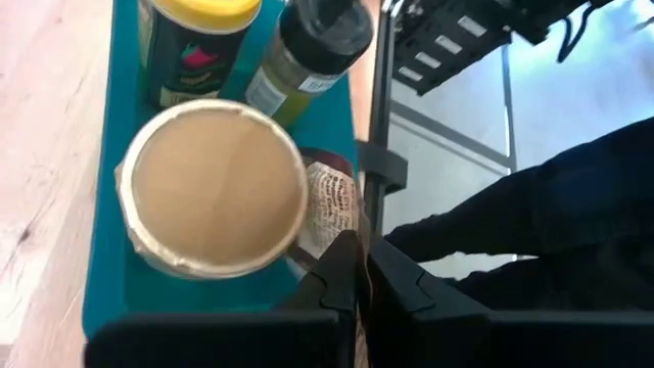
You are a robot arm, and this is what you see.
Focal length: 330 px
(1) If a crop mistakenly cut the yellow-lidded jar out of the photo, which half was kept, left or right?
Solution: right
(2) If every pixel's x is replaced by the image width minus x, which side of the small brown-red packet at [329, 209] does the yellow-lidded jar land on, right or left?
Solution: right
(3) If image x increased to the left instead, would the x of the foil-lidded cup minus the x of the small brown-red packet at [329, 209] be negative or positive?
Solution: positive
(4) Which has less clearance from the photo's top edge, the black-capped bottle at [311, 51] or the foil-lidded cup?
Solution: the black-capped bottle
(5) With only the camera's flash as light, would the black-capped bottle at [311, 51] receive more flash light than the foil-lidded cup?
Solution: no
(6) If you pull the foil-lidded cup toward the centre of the photo, on which side of it are you, right or left?
Solution: right
